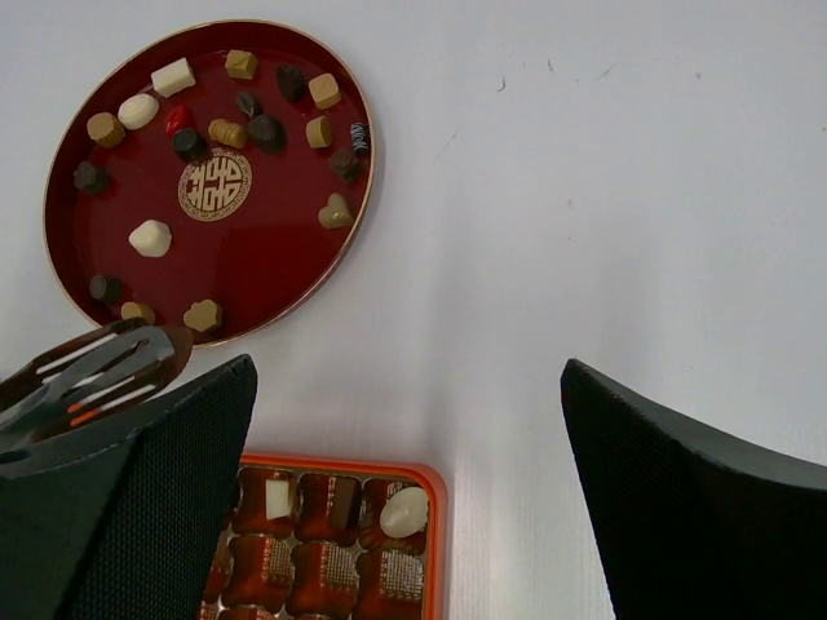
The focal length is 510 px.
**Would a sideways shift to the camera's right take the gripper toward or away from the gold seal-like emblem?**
Away from.

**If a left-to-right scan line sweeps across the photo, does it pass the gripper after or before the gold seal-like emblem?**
After.

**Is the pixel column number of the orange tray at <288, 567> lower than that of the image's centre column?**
Yes.

